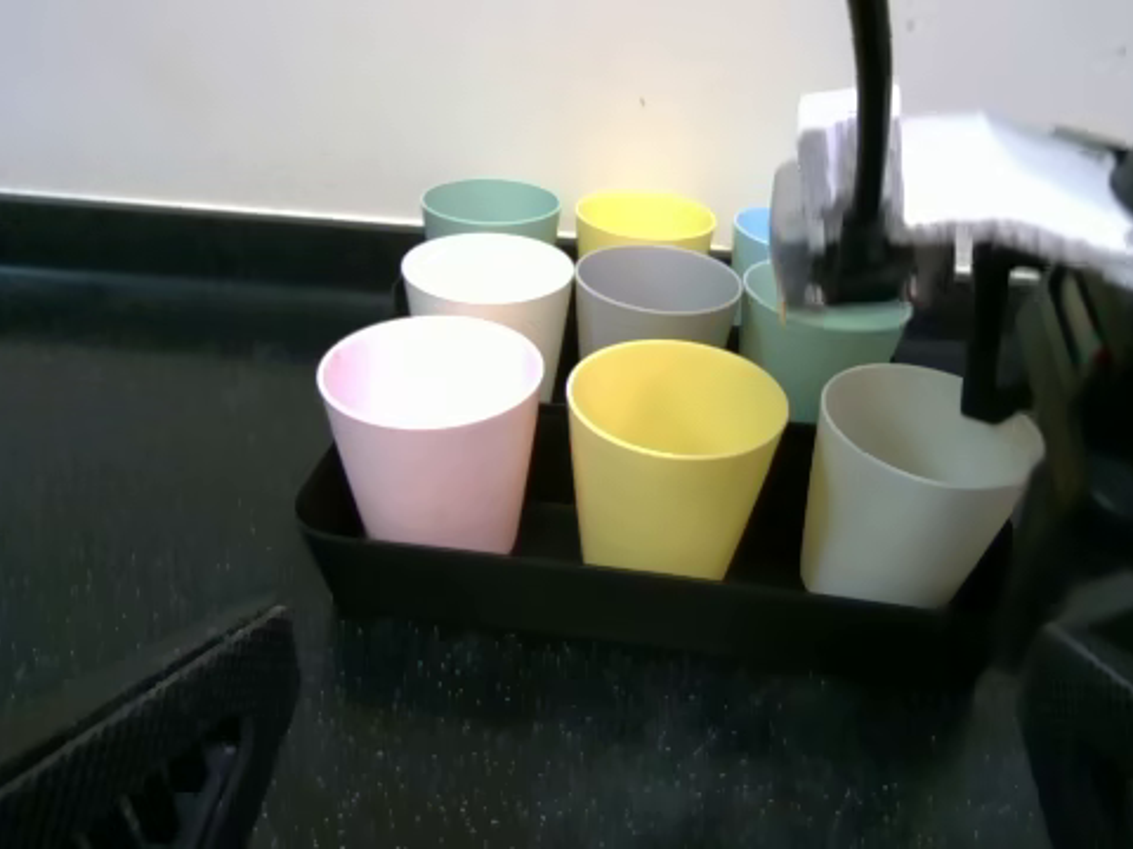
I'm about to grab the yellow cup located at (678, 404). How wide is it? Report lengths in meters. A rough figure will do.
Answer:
0.06 meters.
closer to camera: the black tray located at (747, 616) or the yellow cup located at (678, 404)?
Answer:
The black tray.
